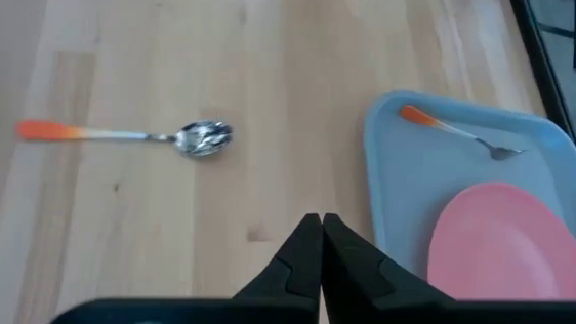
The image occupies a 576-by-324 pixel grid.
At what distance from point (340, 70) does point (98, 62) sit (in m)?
0.26

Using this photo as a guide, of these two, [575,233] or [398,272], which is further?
[575,233]

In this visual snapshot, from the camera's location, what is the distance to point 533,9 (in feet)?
1.86

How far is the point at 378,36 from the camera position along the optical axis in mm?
442

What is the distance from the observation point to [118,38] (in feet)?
1.06

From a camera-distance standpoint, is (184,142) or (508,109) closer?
(184,142)

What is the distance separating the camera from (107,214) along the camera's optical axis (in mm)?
271

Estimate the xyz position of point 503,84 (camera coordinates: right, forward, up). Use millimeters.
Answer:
(326, 498, 117)

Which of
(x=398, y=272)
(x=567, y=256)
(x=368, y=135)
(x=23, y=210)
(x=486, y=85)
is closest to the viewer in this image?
(x=398, y=272)

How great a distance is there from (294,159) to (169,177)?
0.12 meters

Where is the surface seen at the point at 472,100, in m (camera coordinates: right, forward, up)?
(0.260, 0.465, 0.086)

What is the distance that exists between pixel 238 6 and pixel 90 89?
0.18 meters

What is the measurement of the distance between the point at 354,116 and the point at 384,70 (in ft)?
0.29

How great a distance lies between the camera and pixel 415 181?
385mm

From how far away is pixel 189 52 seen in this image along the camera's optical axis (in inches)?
13.53

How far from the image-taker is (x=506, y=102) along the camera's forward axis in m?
0.49

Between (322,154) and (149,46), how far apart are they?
206mm

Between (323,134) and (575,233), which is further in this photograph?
(575,233)

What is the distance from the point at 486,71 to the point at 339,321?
529 millimetres

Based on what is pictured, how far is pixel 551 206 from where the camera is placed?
0.45 metres

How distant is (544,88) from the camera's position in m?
0.52

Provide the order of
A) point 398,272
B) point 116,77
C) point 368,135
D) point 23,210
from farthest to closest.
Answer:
1. point 368,135
2. point 116,77
3. point 23,210
4. point 398,272

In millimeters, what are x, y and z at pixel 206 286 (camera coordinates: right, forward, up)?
(-69, 278, -106)
